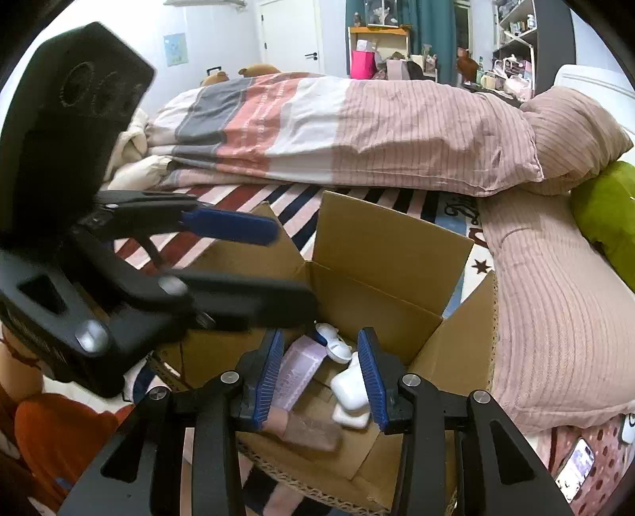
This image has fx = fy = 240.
**Question:** which is nearer, the folded duvet at (x=337, y=130) or the white earbud case at (x=349, y=385)
Reply in plain English.
**Answer:** The white earbud case is closer to the camera.

**Question:** How far is the open cardboard box at (x=392, y=242) from where the picture was taken? Report lengths in centimeters. Reply in plain English.
**Answer:** Close to 18.1 centimetres.

**Question:** Which is farther away in this picture, the pink block at (x=313, y=430) or the spot at (x=441, y=107)? Reply in plain English.
**Answer:** The spot at (x=441, y=107) is more distant.

